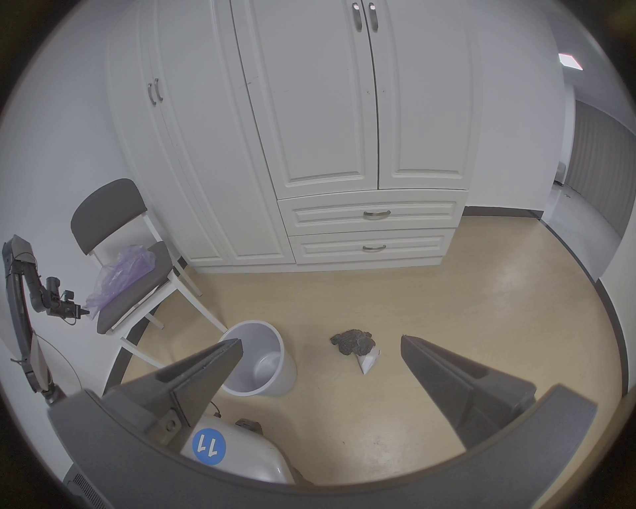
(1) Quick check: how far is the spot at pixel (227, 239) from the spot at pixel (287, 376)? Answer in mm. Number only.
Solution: 710
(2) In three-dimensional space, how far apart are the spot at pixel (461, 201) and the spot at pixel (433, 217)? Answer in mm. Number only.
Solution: 142
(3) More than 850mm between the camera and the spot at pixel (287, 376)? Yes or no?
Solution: no
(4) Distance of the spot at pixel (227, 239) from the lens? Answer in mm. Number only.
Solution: 839
